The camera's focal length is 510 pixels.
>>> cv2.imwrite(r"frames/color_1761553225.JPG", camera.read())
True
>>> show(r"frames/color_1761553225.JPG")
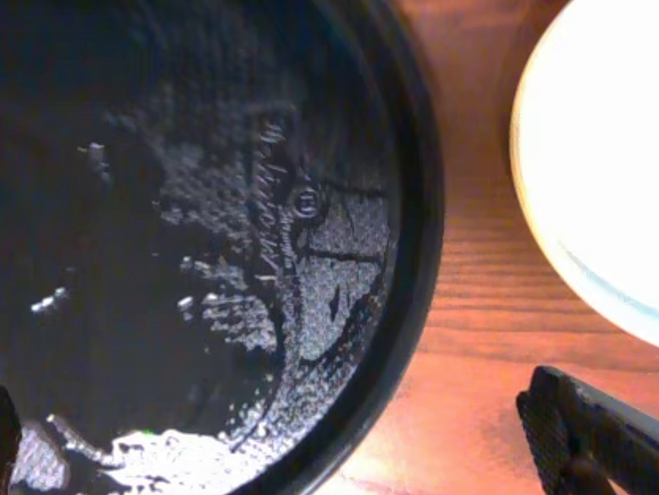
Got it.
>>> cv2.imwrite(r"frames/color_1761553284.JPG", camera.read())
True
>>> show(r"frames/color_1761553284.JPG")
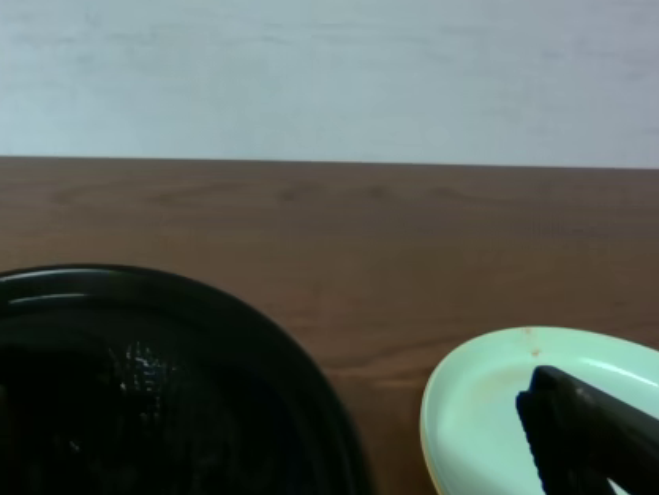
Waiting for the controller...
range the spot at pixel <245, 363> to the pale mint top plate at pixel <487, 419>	146 millimeters
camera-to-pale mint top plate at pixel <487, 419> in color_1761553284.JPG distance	312 millimeters
